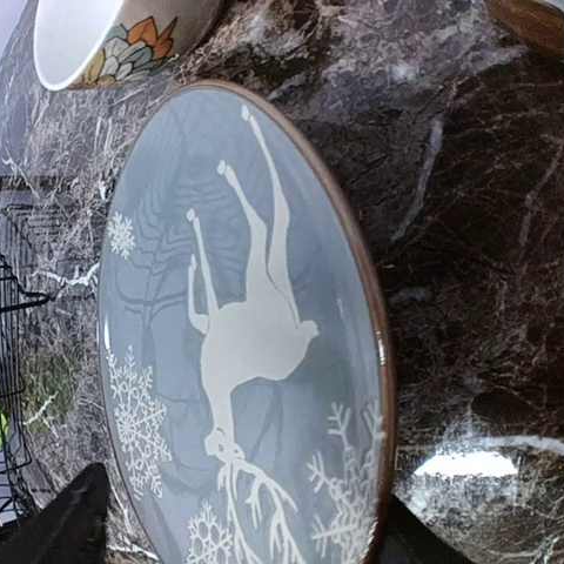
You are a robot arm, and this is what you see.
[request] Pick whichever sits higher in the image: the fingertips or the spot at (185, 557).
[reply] the fingertips
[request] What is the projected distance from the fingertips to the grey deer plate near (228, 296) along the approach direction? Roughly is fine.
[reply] 6 centimeters
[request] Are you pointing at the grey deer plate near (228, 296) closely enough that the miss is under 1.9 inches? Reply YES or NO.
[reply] YES
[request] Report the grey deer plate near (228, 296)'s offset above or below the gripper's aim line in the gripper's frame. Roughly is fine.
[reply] up 2 centimeters
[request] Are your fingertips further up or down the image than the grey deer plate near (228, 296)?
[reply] down
